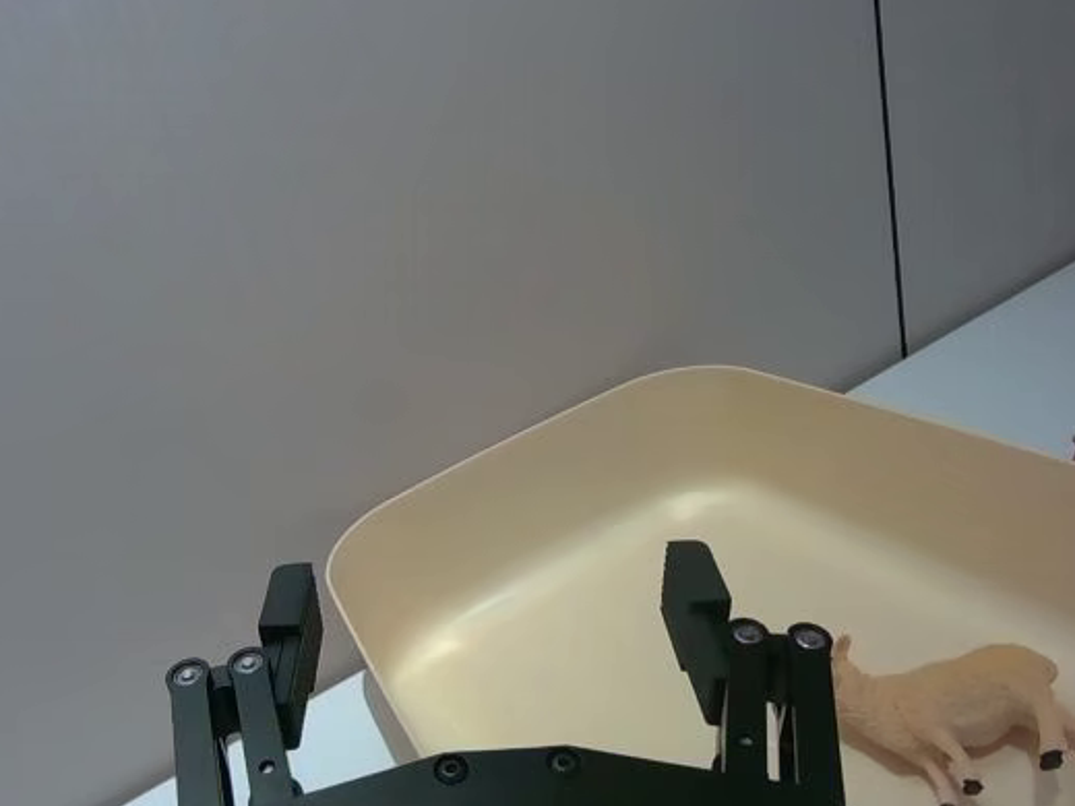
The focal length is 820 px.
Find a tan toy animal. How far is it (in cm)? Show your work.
Location: (956, 705)
Endpoints: (966, 796), (974, 649)
Size in the image = sqrt((974 - 966)**2 + (796 - 649)**2) = 147 px
Actual size ~ 5.0 cm
Depth = focal length * actual size / size in the image = 820 * 5.0 / 147 = 27.9 cm
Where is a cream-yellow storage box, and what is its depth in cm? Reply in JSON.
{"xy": [470, 530], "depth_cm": 42.3}
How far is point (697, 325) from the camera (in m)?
0.471
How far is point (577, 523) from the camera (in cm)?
44.8
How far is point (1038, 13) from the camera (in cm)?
53.1
